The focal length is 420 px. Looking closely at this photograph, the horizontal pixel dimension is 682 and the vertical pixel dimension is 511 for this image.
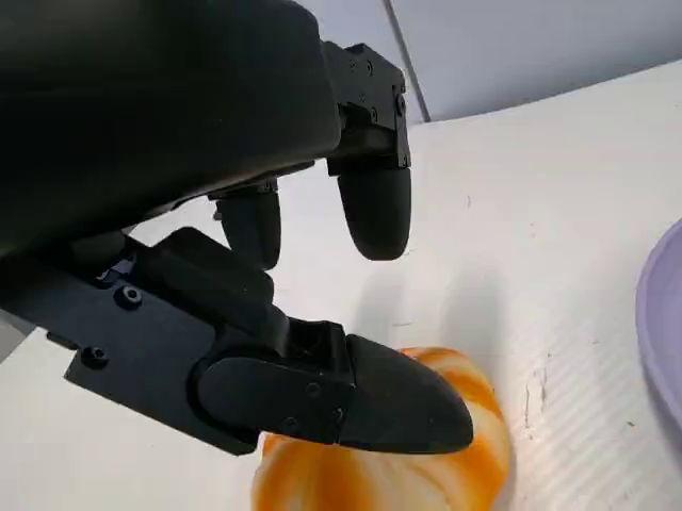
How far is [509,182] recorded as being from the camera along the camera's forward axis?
0.32 meters

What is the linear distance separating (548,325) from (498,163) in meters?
0.18

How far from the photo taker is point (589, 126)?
0.33 m

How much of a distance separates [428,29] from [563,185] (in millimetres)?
195

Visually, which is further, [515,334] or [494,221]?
[494,221]

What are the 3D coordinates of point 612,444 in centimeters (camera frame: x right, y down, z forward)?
(10.2, 7.2, 15.9)

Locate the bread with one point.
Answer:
(426, 474)

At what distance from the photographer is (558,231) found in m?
0.26

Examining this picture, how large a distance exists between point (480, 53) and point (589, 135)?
128 mm

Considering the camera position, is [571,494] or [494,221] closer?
[571,494]

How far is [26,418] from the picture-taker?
0.34m

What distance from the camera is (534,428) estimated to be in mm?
175

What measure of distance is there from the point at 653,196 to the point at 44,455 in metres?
0.44

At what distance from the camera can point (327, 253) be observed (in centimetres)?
34.4

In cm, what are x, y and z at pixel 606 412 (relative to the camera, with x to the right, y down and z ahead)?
(10.5, 6.3, 16.8)

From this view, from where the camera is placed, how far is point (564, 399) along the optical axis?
0.18m

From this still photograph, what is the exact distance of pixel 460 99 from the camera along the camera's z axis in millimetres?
420

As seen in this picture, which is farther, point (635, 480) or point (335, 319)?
point (335, 319)
